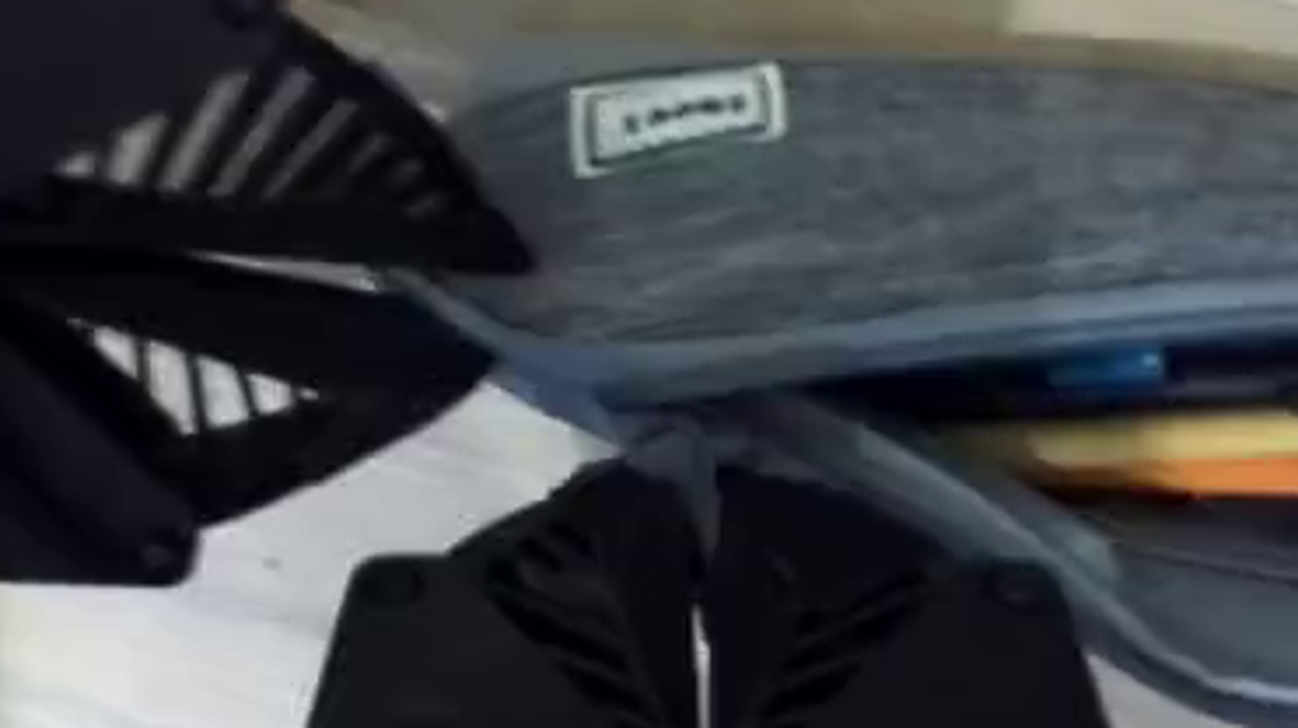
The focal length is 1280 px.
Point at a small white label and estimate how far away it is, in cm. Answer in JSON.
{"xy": [638, 117], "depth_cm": 22.4}
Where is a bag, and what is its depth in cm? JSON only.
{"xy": [809, 222], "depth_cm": 20.2}
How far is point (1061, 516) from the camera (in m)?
0.216
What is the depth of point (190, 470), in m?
0.181
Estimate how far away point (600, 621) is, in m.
0.164
